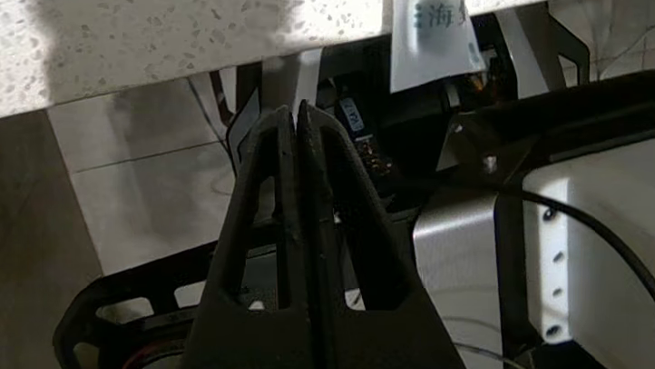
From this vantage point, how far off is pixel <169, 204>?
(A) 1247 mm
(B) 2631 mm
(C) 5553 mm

(A) 1247 mm

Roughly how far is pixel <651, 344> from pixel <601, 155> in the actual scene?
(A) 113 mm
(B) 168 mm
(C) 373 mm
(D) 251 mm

(A) 113 mm

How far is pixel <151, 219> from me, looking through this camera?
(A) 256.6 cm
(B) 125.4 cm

(B) 125.4 cm

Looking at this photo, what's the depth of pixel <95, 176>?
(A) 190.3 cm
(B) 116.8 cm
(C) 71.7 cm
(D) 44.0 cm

(B) 116.8 cm

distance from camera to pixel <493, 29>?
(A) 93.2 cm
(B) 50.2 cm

(A) 93.2 cm

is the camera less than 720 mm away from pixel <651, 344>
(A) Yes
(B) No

(A) Yes

